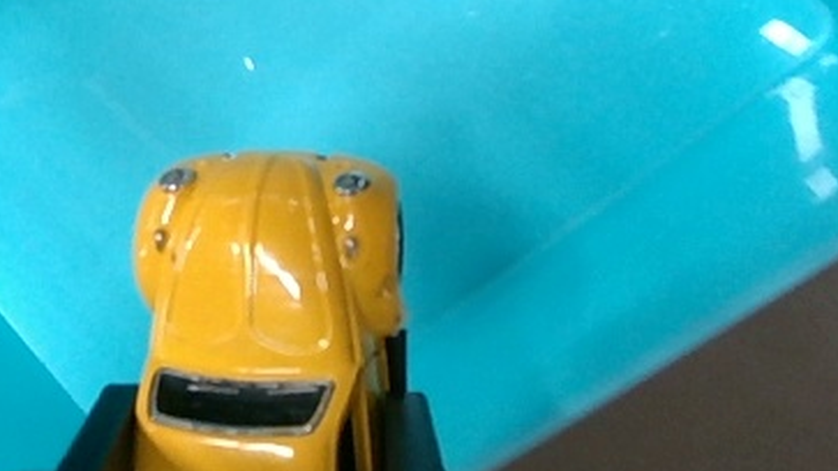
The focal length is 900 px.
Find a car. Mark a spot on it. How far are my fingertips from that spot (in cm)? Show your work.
Where the fingertips would meet: pixel (262, 470), depth ~ 16.4 cm
Car: pixel (255, 402), depth ~ 14.0 cm
Forward = object depth - fingertip depth = 14.0 - 16.4 = -2.4 cm
Right of the fingertips ~ 0.0 cm
Down from the fingertips ~ -2.0 cm
Straight-line distance = sqrt(forward**2 + right**2 + down**2) = sqrt((-2.4)**2 + 0.0**2 + (-2.0)**2) = 3.1 cm
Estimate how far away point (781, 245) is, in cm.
19.6
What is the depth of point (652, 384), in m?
0.297
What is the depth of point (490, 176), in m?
0.295
